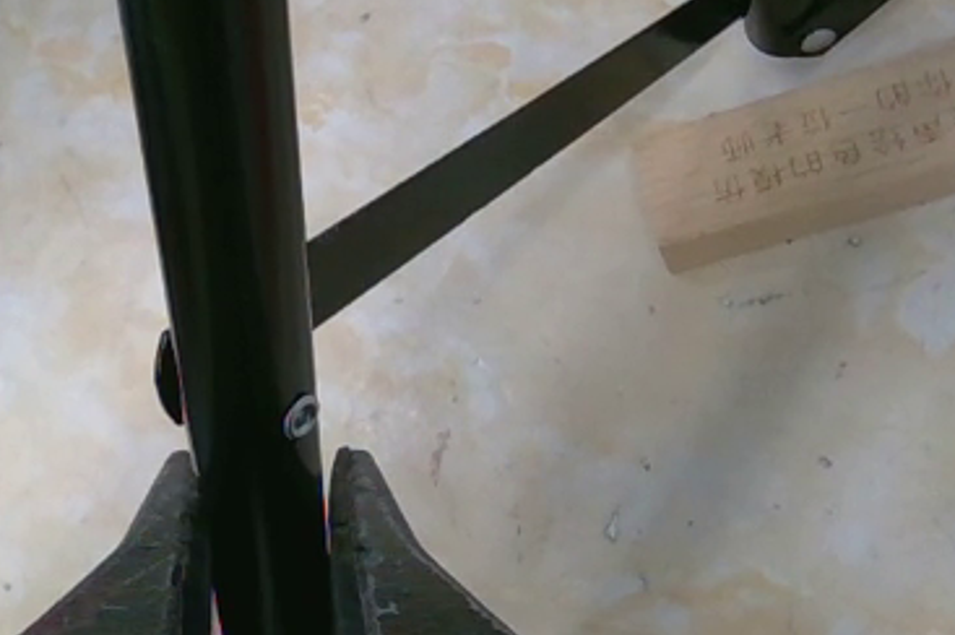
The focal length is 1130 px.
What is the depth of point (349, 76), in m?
0.279
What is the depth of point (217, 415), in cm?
9.9
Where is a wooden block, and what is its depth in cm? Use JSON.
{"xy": [860, 136], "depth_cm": 20.6}
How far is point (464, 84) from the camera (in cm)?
26.4
